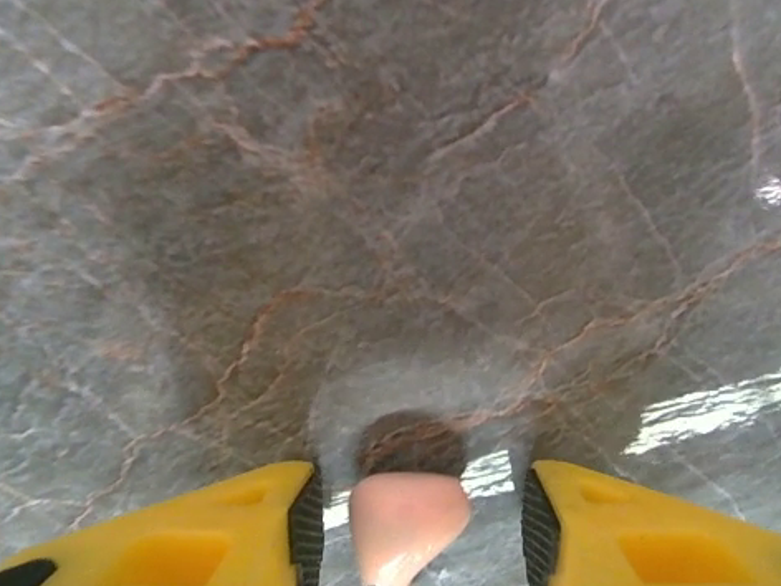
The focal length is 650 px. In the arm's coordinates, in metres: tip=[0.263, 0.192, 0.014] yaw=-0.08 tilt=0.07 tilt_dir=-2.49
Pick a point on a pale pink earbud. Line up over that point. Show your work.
Pale pink earbud: pixel (406, 515)
Going straight down, the gripper lands at: (424, 489)
Error right in the image ≈ -0.002 m
Error up in the image ≈ 0.003 m
Image right, in the arm's axes = (cos(yaw), sin(yaw)) = (cos(-0.08), sin(-0.08)) = (0.997, -0.080)
Image up, in the arm's axes = (-sin(yaw), cos(yaw)) = (0.080, 0.997)
Move = error right × image right + error up × image up = -0.002 × (0.997, -0.080) + 0.003 × (0.080, 0.997) = (-0.002, 0.003) m
New position = tip + move = (0.263, 0.192) + (-0.002, 0.003) = (0.261, 0.195) m
Length of the move = √((-0.002)² + 0.003²) = 0.004 m
Lined up before the move (within 0.02 m)? 0.004 < 0.02, so yes
